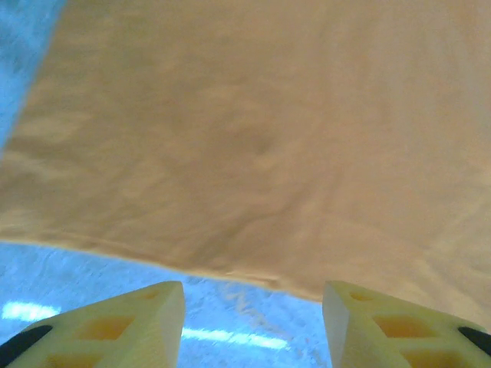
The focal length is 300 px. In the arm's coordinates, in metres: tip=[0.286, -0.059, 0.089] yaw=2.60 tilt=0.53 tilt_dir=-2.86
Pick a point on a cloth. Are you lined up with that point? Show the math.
Cloth: at (288, 146)
Spot straight below the gripper: (200, 240)
Gap right in the picture ≈ 0.054 m
Gap up in the picture ≈ 0.052 m
Picture right, in the arm's axes = (cos(yaw), sin(yaw)) = (cos(2.60), sin(2.60)) = (-0.857, 0.516)
Picture up, in the arm's axes = (-sin(yaw), cos(yaw)) = (-0.516, -0.857)
Move = gap right * picture right + gap up * picture up = 0.054 * (-0.857, 0.516) + 0.052 * (-0.516, -0.857) = (-0.073, -0.017) m
Target = tip + move = (0.286, -0.059) + (-0.073, -0.017) = (0.213, -0.076) m
Length of the move = sqrt((-0.073)^2 + (-0.017)^2) = 0.075 m
Lined up (within 0.02 m)? 0.075 >= 0.02, so no
